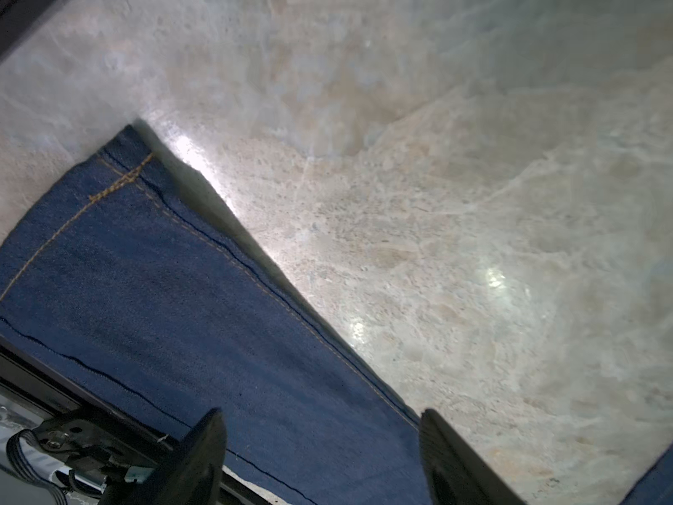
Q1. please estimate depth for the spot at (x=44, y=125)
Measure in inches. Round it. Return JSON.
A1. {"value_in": 4}

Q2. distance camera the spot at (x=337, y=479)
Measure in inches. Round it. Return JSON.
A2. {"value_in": 11}

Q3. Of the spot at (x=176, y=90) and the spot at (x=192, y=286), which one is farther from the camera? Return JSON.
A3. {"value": "spot at (x=192, y=286)"}

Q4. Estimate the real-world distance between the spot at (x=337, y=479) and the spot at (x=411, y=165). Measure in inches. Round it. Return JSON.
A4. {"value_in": 11}

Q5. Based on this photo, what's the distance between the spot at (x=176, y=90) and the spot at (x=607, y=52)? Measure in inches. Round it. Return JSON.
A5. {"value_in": 6}

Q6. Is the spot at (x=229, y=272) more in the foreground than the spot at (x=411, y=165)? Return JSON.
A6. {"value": false}

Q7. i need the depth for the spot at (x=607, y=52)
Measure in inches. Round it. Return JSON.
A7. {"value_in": 4}

